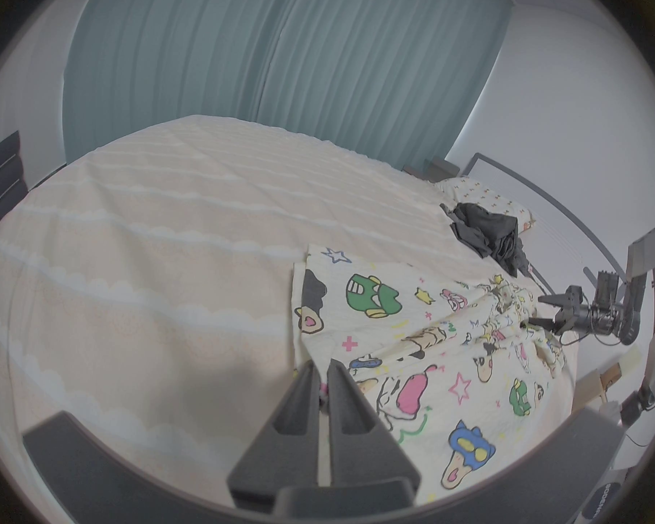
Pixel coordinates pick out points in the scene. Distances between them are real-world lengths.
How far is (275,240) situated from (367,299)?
0.107 m

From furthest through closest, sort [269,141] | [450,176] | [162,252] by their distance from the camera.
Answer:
[450,176] → [269,141] → [162,252]

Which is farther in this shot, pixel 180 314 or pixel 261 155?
pixel 261 155

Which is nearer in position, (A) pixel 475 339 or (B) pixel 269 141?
(A) pixel 475 339

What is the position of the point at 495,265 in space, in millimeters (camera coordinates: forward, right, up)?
(441, 495, -10)

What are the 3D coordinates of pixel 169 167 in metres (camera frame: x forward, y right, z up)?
(0.226, -0.256, 0.154)

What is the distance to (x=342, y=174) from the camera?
1.576 feet

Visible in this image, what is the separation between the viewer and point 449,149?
4.857ft

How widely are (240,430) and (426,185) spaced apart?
1331 mm

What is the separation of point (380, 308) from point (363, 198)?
12.09 inches

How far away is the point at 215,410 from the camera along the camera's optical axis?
0.069 meters

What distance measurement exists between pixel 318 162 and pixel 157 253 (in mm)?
483

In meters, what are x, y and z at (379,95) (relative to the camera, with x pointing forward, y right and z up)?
(1.044, 0.378, 1.190)

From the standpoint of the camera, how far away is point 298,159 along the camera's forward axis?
0.462 metres

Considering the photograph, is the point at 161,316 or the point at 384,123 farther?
the point at 384,123

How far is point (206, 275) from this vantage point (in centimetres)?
12.6

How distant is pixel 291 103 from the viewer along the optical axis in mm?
983

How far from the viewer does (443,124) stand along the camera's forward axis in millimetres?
1294

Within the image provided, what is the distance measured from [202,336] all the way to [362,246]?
0.193m

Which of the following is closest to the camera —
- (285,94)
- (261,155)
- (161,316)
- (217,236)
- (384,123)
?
(161,316)

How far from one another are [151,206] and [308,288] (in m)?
0.200

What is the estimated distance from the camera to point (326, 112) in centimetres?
107.5

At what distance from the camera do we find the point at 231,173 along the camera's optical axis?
0.270 meters
